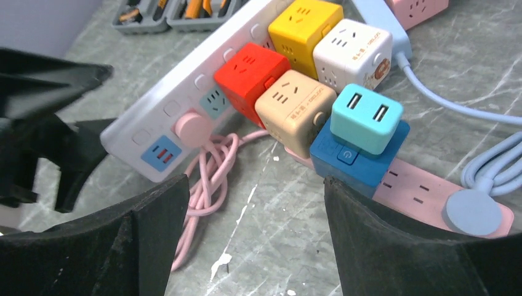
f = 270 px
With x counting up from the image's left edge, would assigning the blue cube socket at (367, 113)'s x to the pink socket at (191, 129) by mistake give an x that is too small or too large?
too large
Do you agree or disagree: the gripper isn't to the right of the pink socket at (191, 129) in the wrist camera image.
disagree
